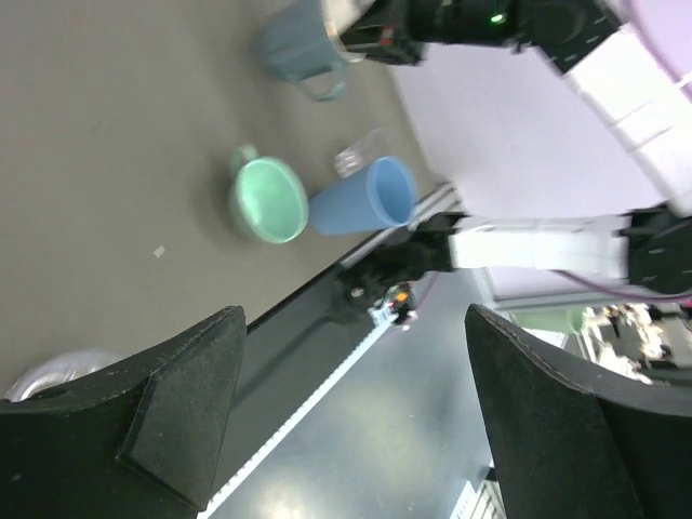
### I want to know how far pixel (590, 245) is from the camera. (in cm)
Somewhere near 44.4 centimetres.

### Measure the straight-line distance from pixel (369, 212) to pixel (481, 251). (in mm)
It's about 152 millimetres.

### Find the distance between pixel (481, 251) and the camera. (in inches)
It's 20.9 inches away.

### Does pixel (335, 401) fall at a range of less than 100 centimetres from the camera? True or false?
true

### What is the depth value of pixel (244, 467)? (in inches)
Looks like 18.0 inches.

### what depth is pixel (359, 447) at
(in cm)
58.4 centimetres from the camera.

